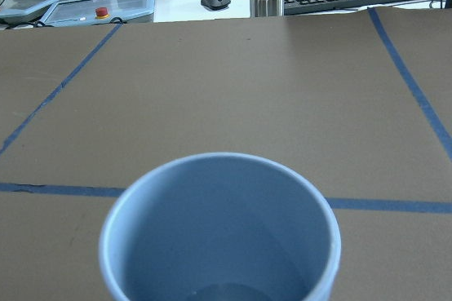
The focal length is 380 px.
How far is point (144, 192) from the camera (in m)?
0.153
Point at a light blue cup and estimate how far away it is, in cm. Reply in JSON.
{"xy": [219, 239], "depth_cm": 17.8}
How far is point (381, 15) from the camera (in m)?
0.554
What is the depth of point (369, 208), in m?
0.262
